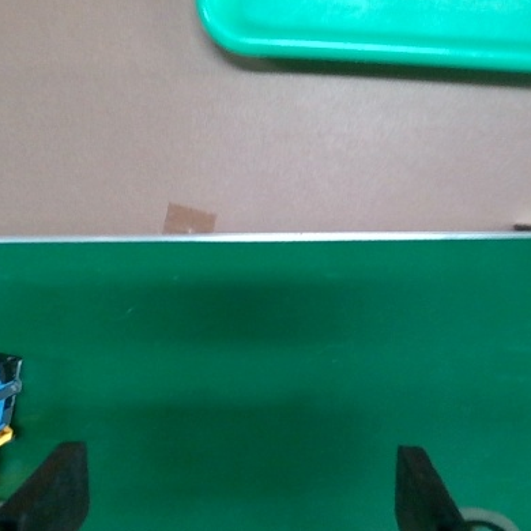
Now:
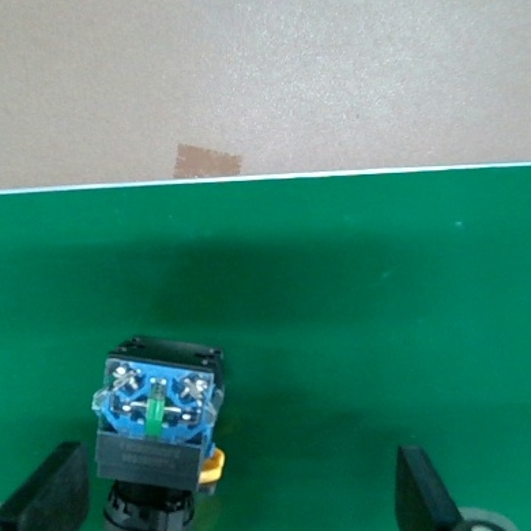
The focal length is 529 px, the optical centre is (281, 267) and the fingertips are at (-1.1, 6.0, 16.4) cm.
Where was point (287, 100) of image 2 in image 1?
[252, 174]
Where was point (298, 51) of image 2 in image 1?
[261, 138]
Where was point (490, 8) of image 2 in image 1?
[407, 113]
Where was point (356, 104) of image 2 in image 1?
[303, 179]
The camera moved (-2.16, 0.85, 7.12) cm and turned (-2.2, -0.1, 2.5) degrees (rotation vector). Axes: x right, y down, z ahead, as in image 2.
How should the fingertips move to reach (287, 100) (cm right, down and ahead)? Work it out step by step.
In image 1: (252, 174)
Lens distortion: small
Without the rotation = (252, 174) rotated by (2.2, 0.1, -2.5) degrees = (248, 154)
Shift in y = 154 - 100 = 54 px
Pixels from centre = 154 - 267 = -113 px
Depth = (focal length * move down - pixels from centre * move ahead) / shift = (529 * 0.85 - (-113) * 7.12) / 54 = (449.65 - (-804.56)) / 54 = 1254.21 / 54 = 23.2 cm
Right of the camera = (x - centre x) * depth / focal length = (287 - 281) * 23.2 / 529 = 0.3 cm
Down from the camera = (y - centre y) * depth / focal length = (100 - 267) * 23.2 / 529 = -7.3 cm
Offset = (right, down, depth) - fingertips = (0.3, -7.3, 23.2) - (-1.1, 6.0, 16.4) = (1.4, -13.3, 6.8) cm
If I closed now, would that point be between the fingertips? no
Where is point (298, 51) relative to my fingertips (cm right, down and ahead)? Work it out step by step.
In image 1: (261, 138)
Lens distortion: small
Without the rotation = (261, 138) rotated by (2.2, 0.1, -2.5) degrees = (256, 117)
Shift in y = 117 - 51 = 66 px
Pixels from centre = 117 - 267 = -150 px
Depth = (focal length * move down - pixels from centre * move ahead) / shift = (529 * 0.85 - (-150) * 7.12) / 66 = (449.65 - (-1068)) / 66 = 1517.65 / 66 = 23.0 cm
Right of the camera = (x - centre x) * depth / focal length = (298 - 281) * 23.0 / 529 = 0.7 cm
Down from the camera = (y - centre y) * depth / focal length = (51 - 267) * 23.0 / 529 = -9.4 cm
Offset = (right, down, depth) - fingertips = (0.7, -9.4, 23.0) - (-1.1, 6.0, 16.4) = (1.8, -15.4, 6.6) cm
If I closed now, would that point be between the fingertips? no
